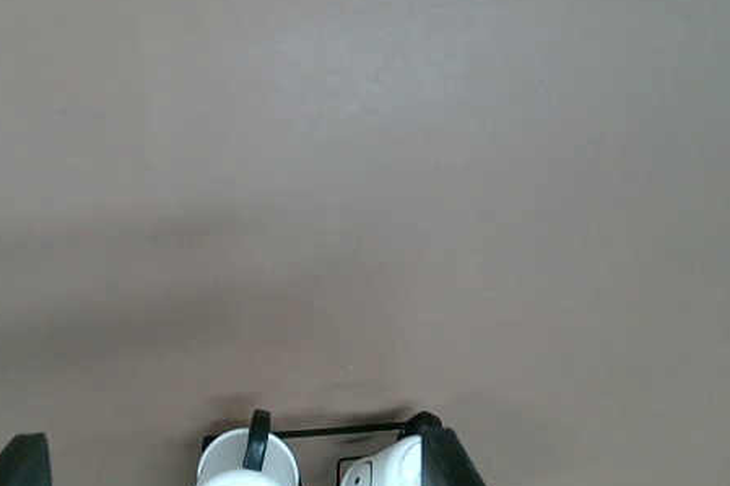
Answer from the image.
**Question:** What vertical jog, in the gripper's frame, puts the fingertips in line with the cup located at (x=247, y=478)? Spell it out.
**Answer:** down: nineteen centimetres

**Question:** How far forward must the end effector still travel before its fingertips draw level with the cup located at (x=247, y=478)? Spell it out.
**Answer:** thirty-one centimetres

